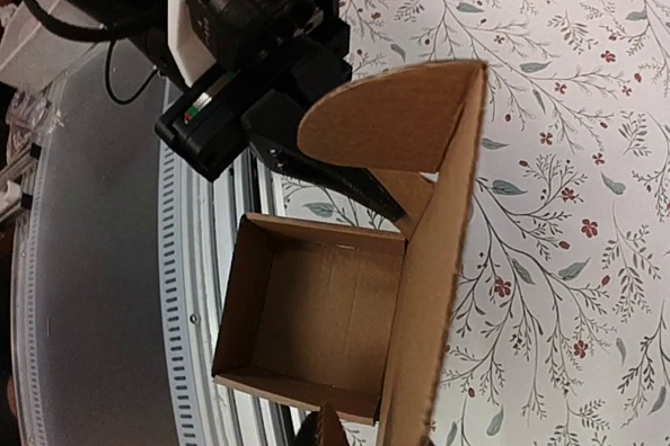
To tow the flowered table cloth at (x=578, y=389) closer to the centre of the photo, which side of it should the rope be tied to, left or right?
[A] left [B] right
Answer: [A]
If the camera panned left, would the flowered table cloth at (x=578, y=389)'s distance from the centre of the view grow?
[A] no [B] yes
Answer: [B]
